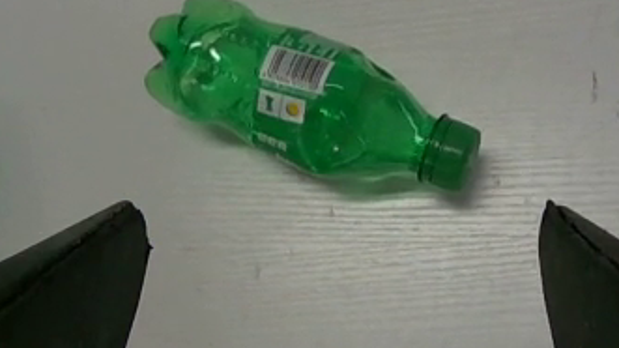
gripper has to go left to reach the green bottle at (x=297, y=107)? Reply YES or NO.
YES
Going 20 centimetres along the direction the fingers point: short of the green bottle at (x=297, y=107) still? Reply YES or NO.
NO
